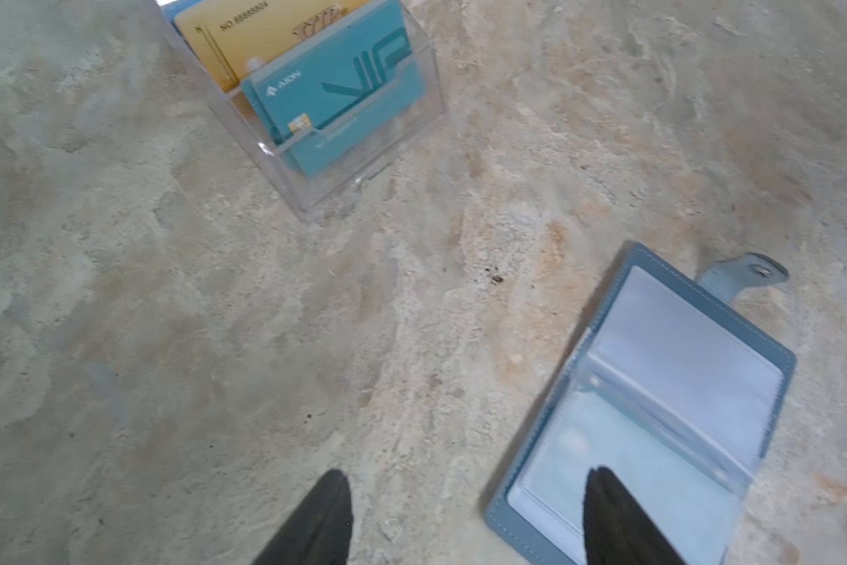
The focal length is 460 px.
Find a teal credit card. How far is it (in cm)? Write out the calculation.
Pixel: (317, 88)
Edge pixels: (269, 132), (410, 46)
Span in pixels = sqrt((410 - 269)**2 + (132 - 46)**2) = 165 px
Real span ~ 8.8 cm
Depth = focal length * real span / span in pixels = 460 * 8.8 / 165 = 24.5 cm
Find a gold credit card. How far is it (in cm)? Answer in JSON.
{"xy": [240, 28], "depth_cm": 22.1}
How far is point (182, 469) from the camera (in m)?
0.207
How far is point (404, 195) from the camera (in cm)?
26.5
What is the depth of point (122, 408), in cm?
21.3
